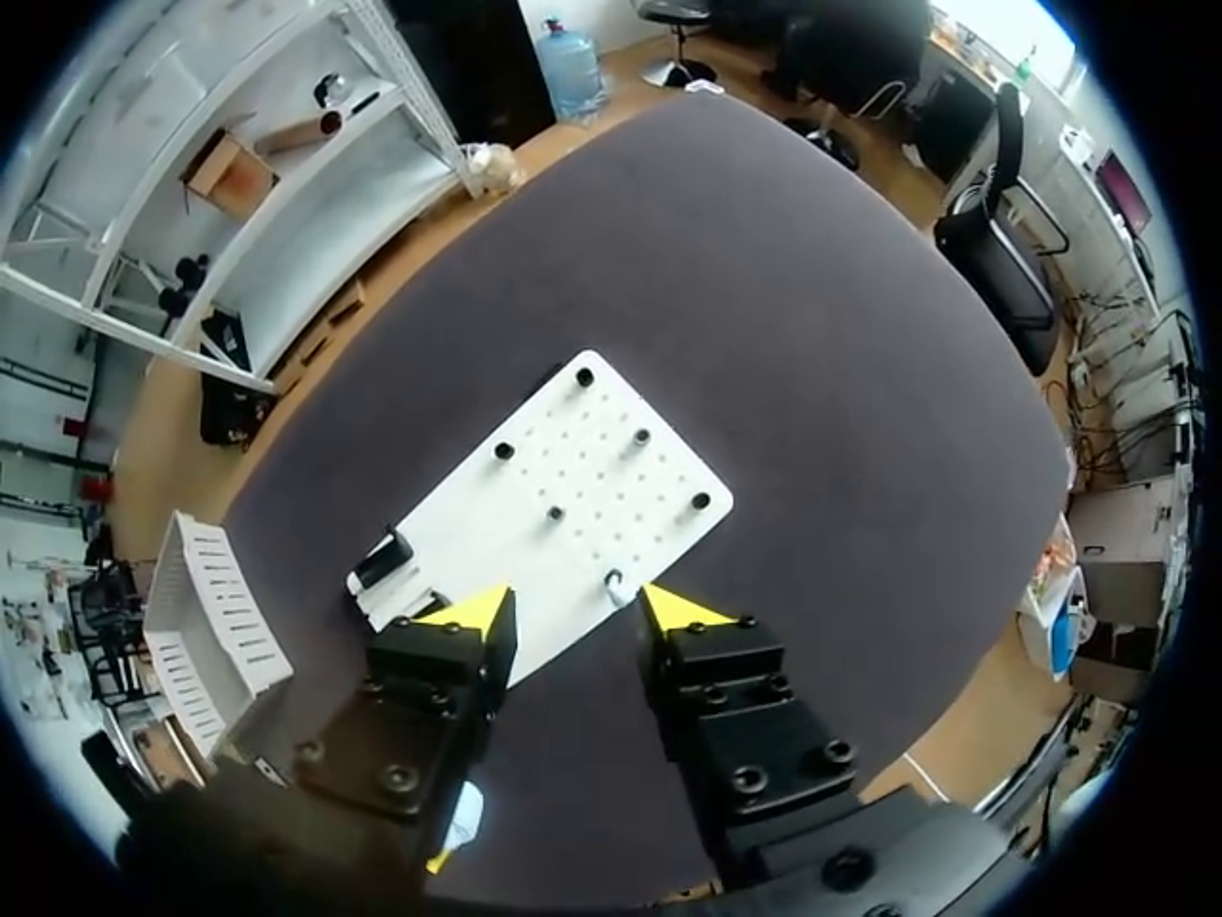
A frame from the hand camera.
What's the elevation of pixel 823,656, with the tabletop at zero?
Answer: Pixel 823,656 is 0.0 inches above the tabletop.
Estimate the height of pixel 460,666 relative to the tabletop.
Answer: Measured up from the tabletop, pixel 460,666 is at 8.6 inches.
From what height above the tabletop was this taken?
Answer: The camera is 11.4 inches above the tabletop.
